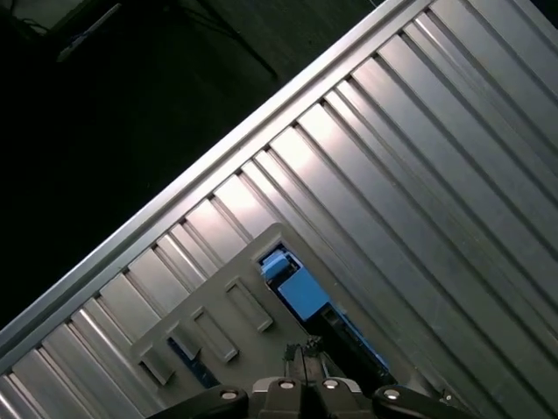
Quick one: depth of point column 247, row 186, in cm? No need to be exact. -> approx. 37 centimeters
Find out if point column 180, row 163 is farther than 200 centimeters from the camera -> no
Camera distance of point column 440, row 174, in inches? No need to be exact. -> approx. 15 inches
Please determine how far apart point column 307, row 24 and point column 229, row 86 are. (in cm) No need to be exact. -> approx. 36 centimeters
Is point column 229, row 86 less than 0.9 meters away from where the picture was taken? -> no
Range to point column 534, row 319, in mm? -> approx. 368 millimeters
